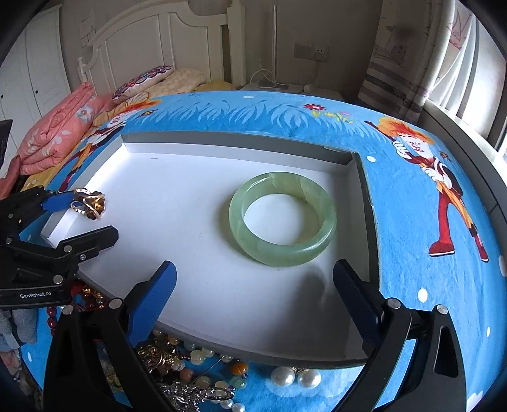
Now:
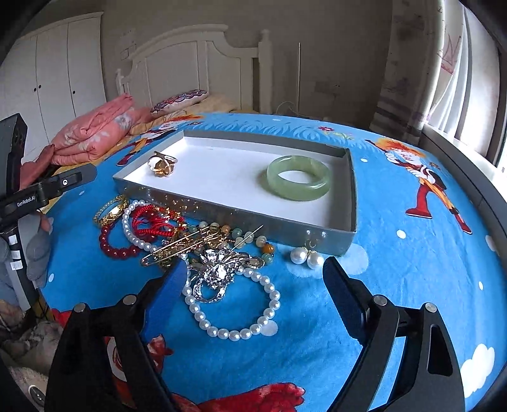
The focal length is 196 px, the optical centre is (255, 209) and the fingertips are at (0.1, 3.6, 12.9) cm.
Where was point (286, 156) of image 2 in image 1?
[261, 175]
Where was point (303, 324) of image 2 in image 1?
out of view
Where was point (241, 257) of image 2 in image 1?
[202, 390]
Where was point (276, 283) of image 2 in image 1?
[253, 408]
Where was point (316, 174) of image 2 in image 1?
[310, 203]
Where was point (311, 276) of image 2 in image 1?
[300, 394]
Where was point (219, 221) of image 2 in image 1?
[161, 328]
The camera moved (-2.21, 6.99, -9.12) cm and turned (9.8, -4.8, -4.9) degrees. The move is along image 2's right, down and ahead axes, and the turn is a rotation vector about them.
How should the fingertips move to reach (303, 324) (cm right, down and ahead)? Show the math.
Match in image 1: out of view, so can't triangulate
Depth ≈ 11.4 cm
Right of the camera ≈ 3.3 cm
Down from the camera ≈ 7.8 cm
From the fingertips = (right, down, depth) − fingertips = (3.3, 7.8, 11.4) − (0.1, 3.6, 12.9) = (3.2, 4.2, -1.5) cm
Between the fingers? no
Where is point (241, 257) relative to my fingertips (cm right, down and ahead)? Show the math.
Match in image 1: (202, 390)
Lens distortion: too large to triangulate
Depth ≈ 14.8 cm
Right of the camera = (x − centre x) × depth / focal length = (241 − 255) × 14.8 / 196 = -1.1 cm
Down from the camera = (y − centre y) × depth / focal length = (257 − 209) × 14.8 / 196 = 3.6 cm
From the fingertips = (right, down, depth) − fingertips = (-1.1, 3.6, 14.8) − (0.1, 3.6, 12.9) = (-1.2, 0.0, 1.9) cm
Between the fingers? no
